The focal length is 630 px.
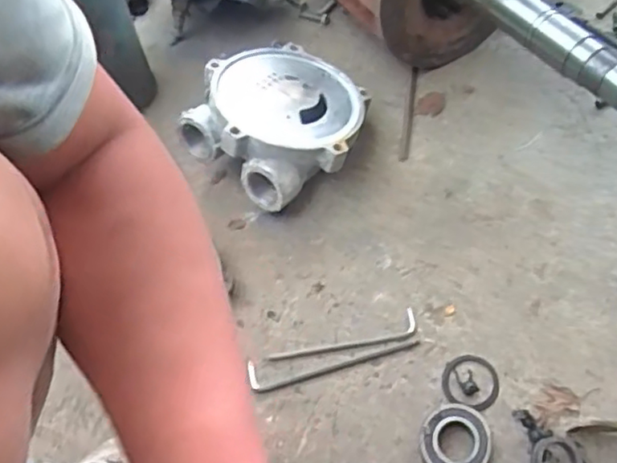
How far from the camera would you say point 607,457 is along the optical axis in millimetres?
593

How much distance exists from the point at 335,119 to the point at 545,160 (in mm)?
290

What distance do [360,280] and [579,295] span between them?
0.25 meters

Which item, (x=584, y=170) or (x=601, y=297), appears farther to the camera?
(x=584, y=170)

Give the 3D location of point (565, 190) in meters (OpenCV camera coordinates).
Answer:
(0.331, -0.052, 0.774)

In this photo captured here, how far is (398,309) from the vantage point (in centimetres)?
71.1

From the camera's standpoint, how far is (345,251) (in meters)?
0.77

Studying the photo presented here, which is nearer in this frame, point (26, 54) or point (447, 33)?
point (26, 54)

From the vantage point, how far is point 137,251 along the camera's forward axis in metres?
0.33

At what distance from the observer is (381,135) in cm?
88.3

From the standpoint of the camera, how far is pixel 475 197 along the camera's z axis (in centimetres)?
79.1

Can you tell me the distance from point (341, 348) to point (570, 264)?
28.4 cm

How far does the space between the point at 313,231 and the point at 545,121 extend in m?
0.37

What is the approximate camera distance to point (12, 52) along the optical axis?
26.3 centimetres

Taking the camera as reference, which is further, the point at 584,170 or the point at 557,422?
the point at 584,170

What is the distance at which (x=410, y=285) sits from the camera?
0.73 metres

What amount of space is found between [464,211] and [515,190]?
0.07 meters

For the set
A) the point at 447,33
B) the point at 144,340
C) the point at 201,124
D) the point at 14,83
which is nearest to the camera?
the point at 14,83

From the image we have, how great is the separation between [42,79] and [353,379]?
1.576ft

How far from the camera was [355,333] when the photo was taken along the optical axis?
2.321 feet

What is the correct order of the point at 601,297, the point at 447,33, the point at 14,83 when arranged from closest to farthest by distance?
the point at 14,83, the point at 601,297, the point at 447,33

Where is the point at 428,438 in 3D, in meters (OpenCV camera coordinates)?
(0.118, 0.198, 0.617)

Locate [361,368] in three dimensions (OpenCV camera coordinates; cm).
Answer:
(5.9, 14.3, 68.0)
